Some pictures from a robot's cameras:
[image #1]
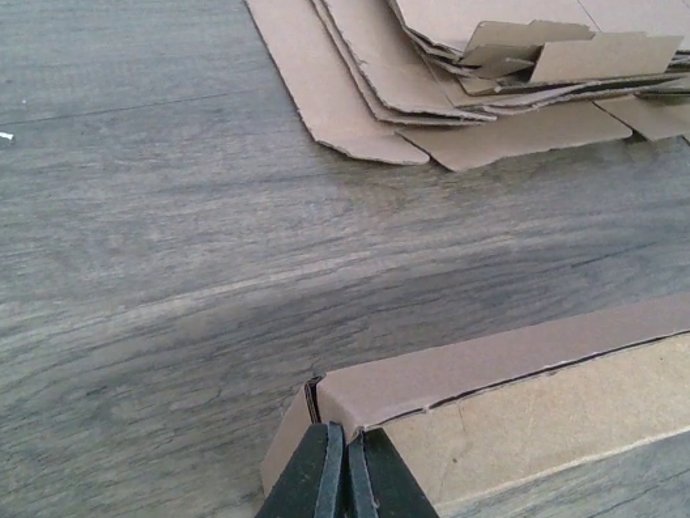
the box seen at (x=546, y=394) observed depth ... 4.3 inches
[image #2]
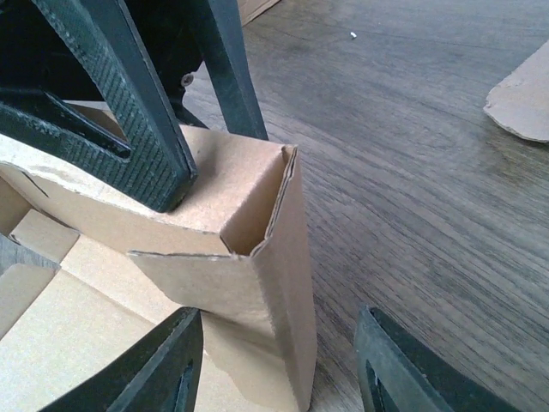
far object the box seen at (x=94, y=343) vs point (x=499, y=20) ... point (x=499, y=20)
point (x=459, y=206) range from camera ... 7.7 inches
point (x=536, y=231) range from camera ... 6.7 inches
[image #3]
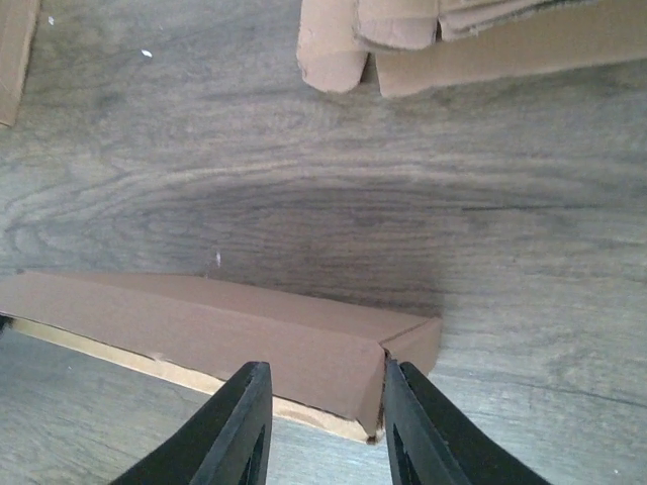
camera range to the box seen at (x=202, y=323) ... 6.5 inches
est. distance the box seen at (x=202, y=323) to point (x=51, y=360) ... 12.2 inches
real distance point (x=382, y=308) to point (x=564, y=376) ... 4.3 inches
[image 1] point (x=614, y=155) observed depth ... 15.1 inches
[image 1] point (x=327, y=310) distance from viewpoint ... 10.5 inches
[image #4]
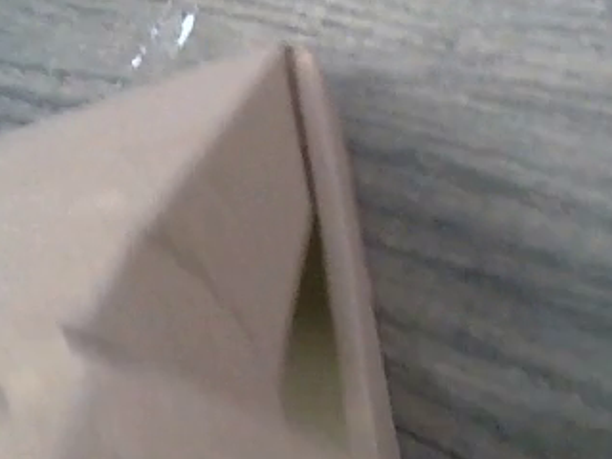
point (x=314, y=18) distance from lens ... 8.4 inches
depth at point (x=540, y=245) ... 6.4 inches
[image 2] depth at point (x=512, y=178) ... 7.6 inches
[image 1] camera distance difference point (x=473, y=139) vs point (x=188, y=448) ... 4.8 inches
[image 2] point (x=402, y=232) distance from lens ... 7.8 inches
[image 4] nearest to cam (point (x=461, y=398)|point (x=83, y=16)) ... point (x=461, y=398)
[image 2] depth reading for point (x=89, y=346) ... 8.4 inches
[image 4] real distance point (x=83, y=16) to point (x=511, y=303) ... 6.5 inches
